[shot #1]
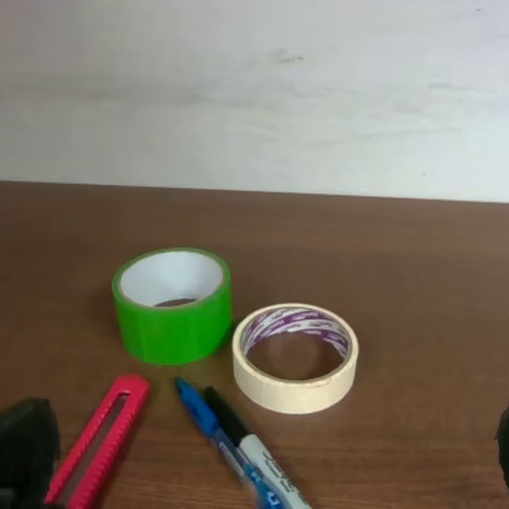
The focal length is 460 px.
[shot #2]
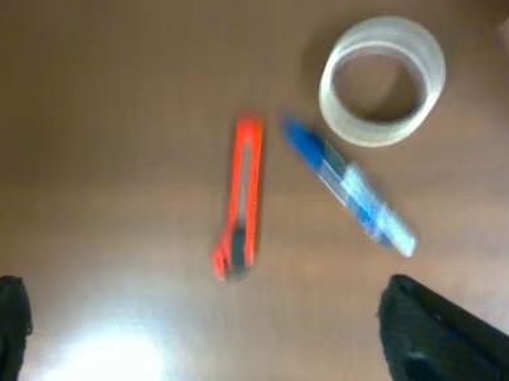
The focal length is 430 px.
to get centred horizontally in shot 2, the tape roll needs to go left.
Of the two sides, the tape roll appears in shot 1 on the left.
